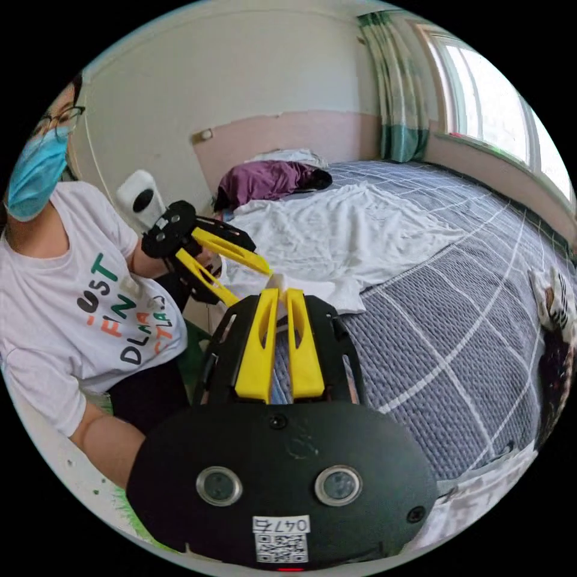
Query: Is the point at x=344, y=170 less than 200 centimetres out from the lens? Reply YES or NO.
Result: YES
Query: Which of the point at x=252, y=199 and the point at x=371, y=225 is the camera farther from?
Result: the point at x=252, y=199
Query: Is the point at x=249, y=276 set back farther from the camera than the point at x=339, y=145? Reply YES or NO.
Result: NO
Query: Range to the point at x=315, y=157?
Result: 105.8 centimetres
Query: Estimate the camera's range to the point at x=289, y=246.
Result: 46.7 centimetres
